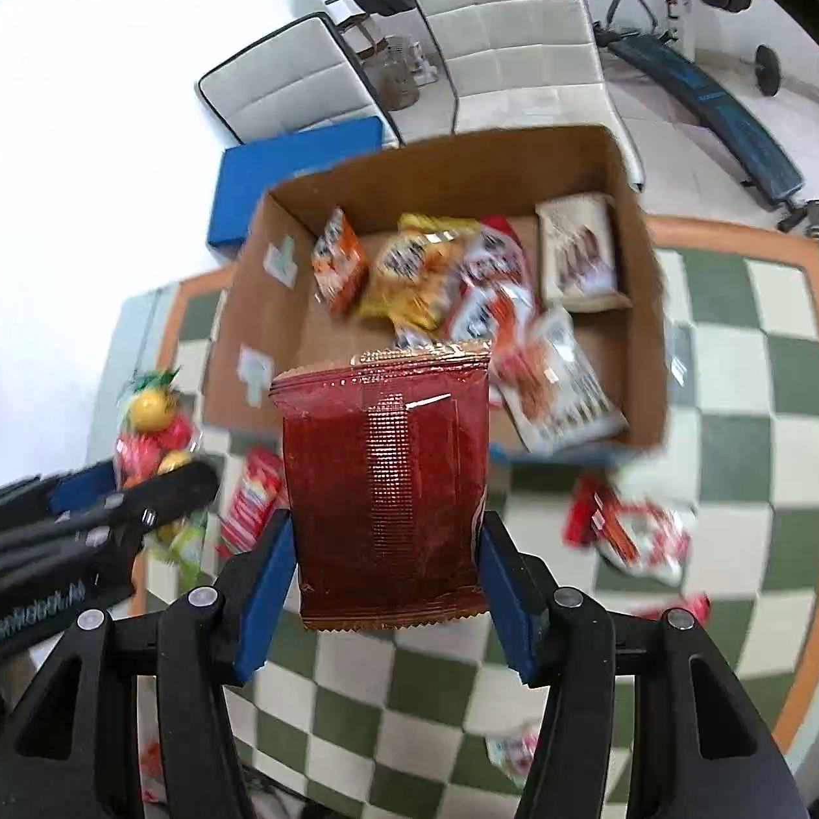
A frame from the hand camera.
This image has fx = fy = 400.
**Putting the red pouch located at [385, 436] and the white Franzzi wafer pack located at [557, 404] in a lunchbox without changing their sideways order in the image, on which side does the red pouch end up: right or left?**
left

**Where would you grab the white Franzzi wafer pack, its left or right side, to pull it in toward the middle of the image?**
left

**Suppose the white Franzzi wafer pack and the red pouch traded spots. Would the white Franzzi wafer pack then be nearer the camera than the red pouch?**
yes

**If both were the same real size, which would look bigger in the photo: the red pouch or the white Franzzi wafer pack?**
the red pouch

